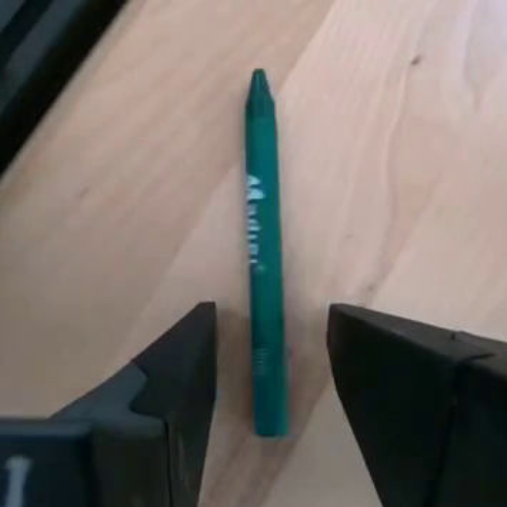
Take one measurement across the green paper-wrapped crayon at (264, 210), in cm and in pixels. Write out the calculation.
Real size ≈ 8.5 cm
Opposite edges: (261, 69), (271, 436)
Apparent size = √((271 − 261)² + (436 − 69)²) = 367 px
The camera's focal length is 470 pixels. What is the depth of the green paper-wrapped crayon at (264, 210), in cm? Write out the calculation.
Depth = focal length × real size ÷ apparent size = 470 × 8.5 ÷ 367 = 10.9 cm
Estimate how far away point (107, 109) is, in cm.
12.0
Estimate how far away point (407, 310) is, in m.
0.112
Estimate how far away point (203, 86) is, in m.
0.122
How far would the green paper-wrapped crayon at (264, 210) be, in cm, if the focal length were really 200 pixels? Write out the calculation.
Depth = focal length × real size ÷ apparent size = 200 × 8.5 ÷ 367 = 4.6 cm
